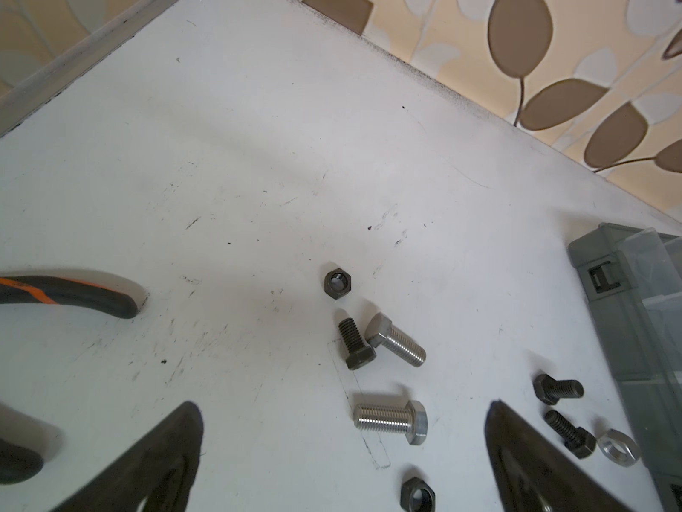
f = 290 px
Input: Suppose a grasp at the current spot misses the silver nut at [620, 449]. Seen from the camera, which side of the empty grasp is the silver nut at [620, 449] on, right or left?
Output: right
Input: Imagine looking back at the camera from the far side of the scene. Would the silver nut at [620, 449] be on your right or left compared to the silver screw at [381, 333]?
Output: left
